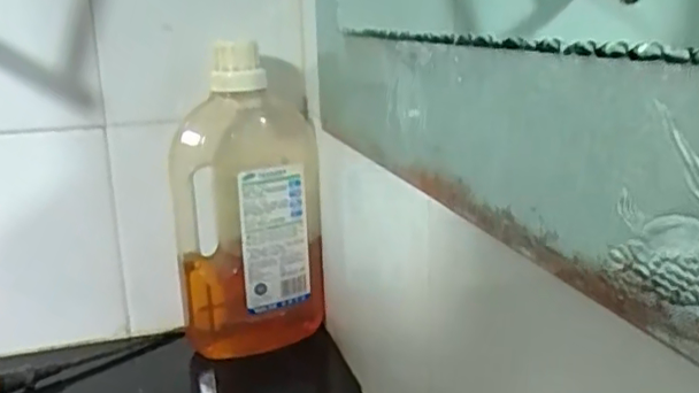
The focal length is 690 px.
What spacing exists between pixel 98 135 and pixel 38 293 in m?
0.154

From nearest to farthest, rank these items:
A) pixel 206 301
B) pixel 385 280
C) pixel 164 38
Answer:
pixel 385 280 < pixel 206 301 < pixel 164 38

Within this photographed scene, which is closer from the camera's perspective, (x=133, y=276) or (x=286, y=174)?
(x=286, y=174)

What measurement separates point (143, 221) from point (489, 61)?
0.403 metres

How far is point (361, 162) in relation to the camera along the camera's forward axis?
51.9 centimetres

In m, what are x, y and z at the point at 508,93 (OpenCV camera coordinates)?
(0.058, -0.037, 0.250)

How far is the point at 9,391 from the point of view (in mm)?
524

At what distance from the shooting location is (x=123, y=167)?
572 mm

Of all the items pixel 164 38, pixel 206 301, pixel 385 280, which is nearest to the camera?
pixel 385 280

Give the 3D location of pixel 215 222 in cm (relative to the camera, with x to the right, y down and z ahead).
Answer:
(-11.1, 2.1, 57.2)

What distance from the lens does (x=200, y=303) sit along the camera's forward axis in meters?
0.580

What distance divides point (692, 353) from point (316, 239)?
1.393ft

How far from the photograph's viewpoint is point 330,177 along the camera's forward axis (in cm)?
58.2

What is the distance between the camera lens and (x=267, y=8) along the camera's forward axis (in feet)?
2.377

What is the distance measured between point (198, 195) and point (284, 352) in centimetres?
15.2

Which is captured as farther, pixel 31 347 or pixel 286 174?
pixel 31 347

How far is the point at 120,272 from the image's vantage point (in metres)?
0.602

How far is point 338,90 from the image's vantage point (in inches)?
23.47

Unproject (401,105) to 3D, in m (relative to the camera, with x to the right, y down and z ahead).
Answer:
(0.027, -0.047, 0.353)

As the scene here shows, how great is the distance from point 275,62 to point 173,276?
0.203 m

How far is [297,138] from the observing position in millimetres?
588

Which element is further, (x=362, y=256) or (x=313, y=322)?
(x=313, y=322)

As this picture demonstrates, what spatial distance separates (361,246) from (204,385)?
0.187m
